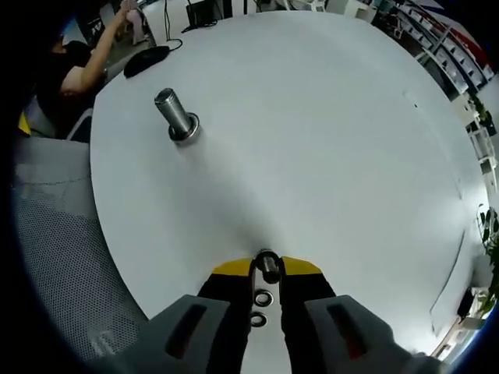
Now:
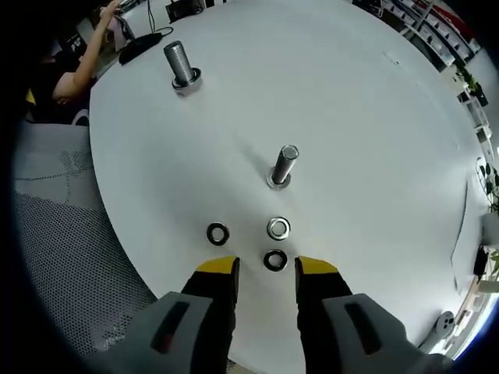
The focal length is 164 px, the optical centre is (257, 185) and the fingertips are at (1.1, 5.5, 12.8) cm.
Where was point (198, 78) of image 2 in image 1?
[196, 127]
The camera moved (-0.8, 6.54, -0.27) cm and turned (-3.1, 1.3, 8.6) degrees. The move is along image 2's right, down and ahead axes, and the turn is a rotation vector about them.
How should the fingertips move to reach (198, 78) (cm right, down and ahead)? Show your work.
Same point in image 1: (196, 127)
Lens distortion: too large to triangulate
Estimated depth ~ 14.7 cm
Right of the camera ~ -6.6 cm
Down from the camera ~ -12.1 cm
Offset = (right, down, depth) - fingertips = (-6.6, -12.1, 14.7) - (1.1, 5.5, 12.8) = (-7.7, -17.6, 1.9) cm
Would closing now pinch that exact spot? no
